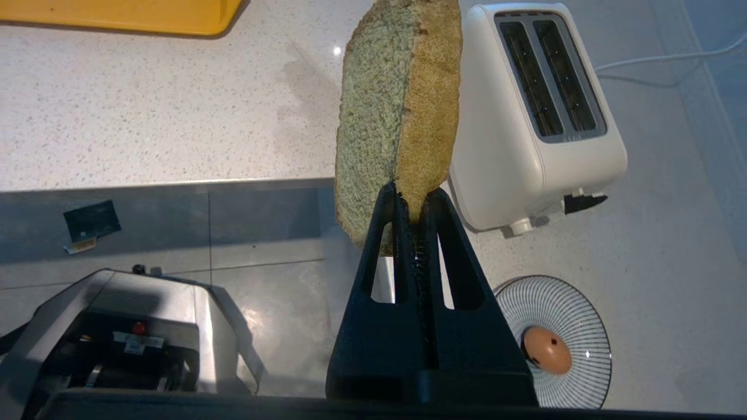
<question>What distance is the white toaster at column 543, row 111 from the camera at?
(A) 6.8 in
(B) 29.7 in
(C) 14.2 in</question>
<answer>(C)</answer>
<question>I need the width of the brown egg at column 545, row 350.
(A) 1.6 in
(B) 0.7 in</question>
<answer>(A)</answer>
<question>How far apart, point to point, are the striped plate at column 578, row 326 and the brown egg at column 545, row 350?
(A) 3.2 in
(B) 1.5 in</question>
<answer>(A)</answer>
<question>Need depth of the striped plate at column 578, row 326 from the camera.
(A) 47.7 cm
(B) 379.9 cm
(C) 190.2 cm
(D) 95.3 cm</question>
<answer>(A)</answer>
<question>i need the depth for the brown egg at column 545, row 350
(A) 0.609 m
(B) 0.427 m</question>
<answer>(B)</answer>
